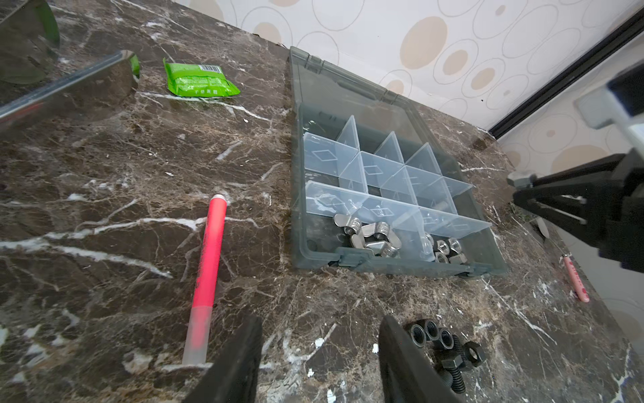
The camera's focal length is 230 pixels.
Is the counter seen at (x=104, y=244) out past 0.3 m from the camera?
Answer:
no
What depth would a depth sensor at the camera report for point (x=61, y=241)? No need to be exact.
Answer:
0.17 m
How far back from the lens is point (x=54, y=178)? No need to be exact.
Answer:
0.19 m
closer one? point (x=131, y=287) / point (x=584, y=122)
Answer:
point (x=131, y=287)
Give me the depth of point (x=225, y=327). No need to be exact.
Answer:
0.19 m
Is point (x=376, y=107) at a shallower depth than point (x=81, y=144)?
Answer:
no
